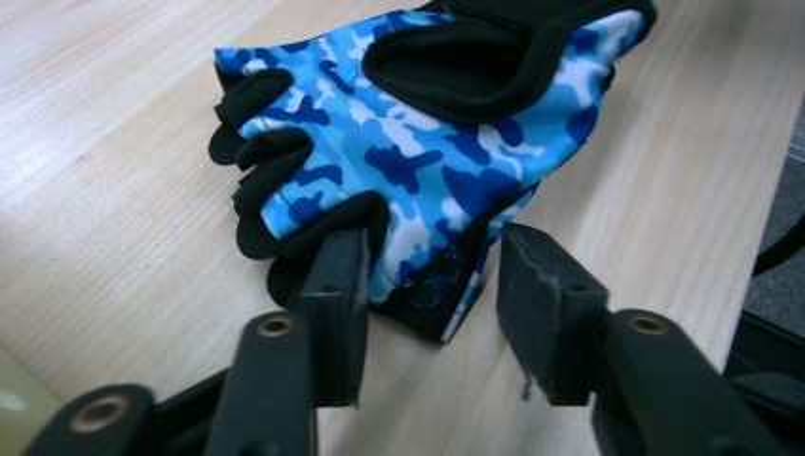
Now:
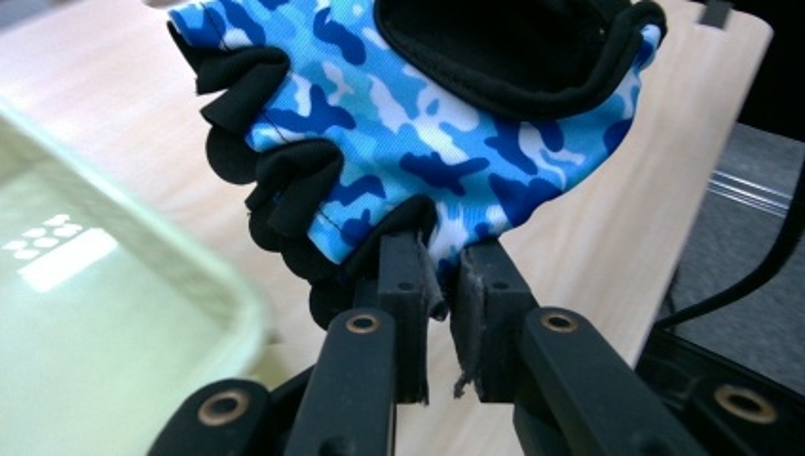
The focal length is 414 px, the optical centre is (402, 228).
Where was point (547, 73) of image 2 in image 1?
moved
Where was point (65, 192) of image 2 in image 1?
out of view
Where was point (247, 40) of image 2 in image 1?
moved
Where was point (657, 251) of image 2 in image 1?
[741, 186]
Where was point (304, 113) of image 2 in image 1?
moved
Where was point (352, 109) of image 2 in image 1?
moved
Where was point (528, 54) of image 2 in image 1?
moved
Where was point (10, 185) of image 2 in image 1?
out of view
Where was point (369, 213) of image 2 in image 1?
moved
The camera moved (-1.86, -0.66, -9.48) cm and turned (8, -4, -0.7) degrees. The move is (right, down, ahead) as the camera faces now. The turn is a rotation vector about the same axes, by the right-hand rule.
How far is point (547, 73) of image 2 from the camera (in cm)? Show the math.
Match in image 1: it moved, so can't triangulate
Depth by eye ≈ 8.8 cm
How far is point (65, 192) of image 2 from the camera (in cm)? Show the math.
Match in image 1: out of view, so can't triangulate
Depth by eye ≈ 25.8 cm
